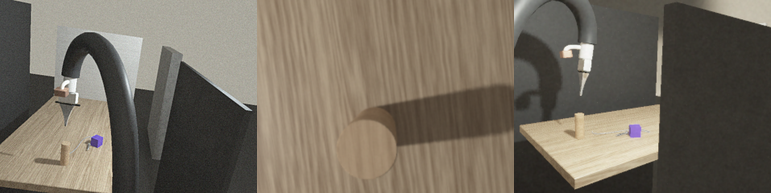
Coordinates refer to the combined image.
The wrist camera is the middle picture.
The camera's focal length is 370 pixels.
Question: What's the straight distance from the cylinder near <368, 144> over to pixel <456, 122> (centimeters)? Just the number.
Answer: 10.8

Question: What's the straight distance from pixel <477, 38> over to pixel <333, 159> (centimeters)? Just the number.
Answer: 14.1

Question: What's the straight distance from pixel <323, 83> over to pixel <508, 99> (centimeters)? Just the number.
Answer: 14.0

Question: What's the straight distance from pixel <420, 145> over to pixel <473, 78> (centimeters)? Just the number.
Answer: 6.4

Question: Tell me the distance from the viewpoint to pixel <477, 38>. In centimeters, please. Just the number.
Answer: 28.0

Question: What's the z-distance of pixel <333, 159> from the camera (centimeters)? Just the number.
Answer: 28.5

